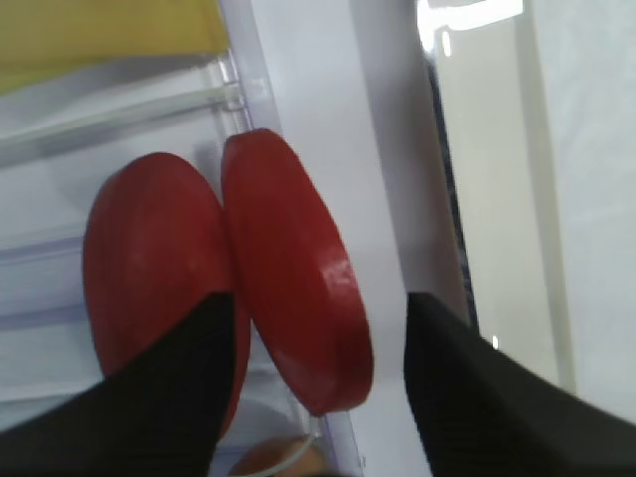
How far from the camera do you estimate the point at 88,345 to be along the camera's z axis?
0.212 metres

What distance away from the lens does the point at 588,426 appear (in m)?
0.064

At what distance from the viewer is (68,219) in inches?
7.77

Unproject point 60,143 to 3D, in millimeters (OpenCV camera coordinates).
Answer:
(-100, -28, 189)

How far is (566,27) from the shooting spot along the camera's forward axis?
151 millimetres

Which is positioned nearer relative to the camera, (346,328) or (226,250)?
(346,328)

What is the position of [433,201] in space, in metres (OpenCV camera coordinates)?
(0.041, -0.005, 0.174)

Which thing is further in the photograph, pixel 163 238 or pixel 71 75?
pixel 71 75

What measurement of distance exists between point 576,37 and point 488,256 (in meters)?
0.075

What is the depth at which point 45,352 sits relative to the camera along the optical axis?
217mm

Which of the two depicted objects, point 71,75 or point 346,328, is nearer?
point 346,328

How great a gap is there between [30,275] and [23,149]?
54 mm

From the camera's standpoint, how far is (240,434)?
212 millimetres

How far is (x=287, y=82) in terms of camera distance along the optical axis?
0.171 meters

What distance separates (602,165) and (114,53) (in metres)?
0.150

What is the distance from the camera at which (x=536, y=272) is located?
0.171 meters

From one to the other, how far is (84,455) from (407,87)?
0.468 ft

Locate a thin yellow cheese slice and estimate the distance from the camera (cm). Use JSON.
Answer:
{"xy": [108, 36], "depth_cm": 12.5}
